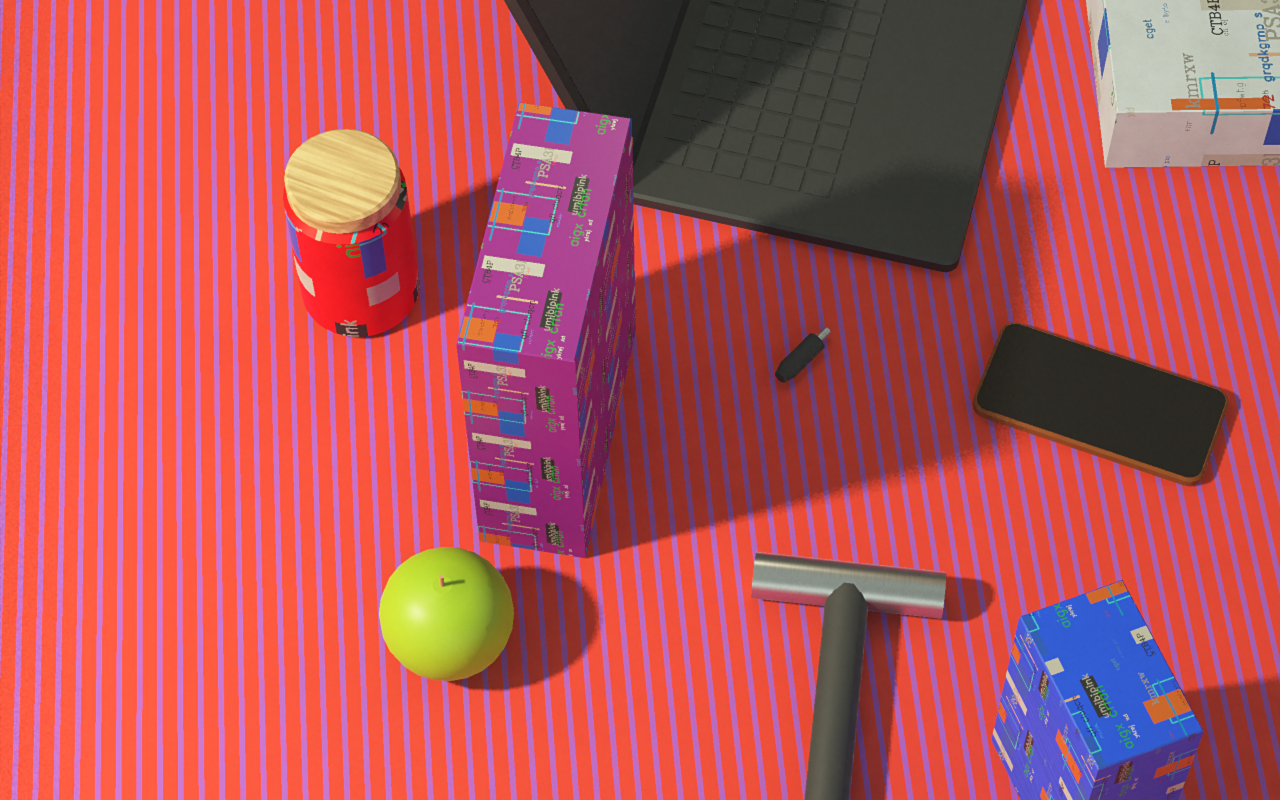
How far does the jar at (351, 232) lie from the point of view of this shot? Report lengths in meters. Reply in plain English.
It's 1.68 m away.
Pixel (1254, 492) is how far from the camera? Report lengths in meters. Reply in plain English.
That's 1.71 m.
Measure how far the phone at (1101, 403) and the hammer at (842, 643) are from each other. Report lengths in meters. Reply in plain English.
Straight line: 0.23 m.
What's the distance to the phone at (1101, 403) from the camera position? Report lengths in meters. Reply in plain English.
Roughly 1.74 m.
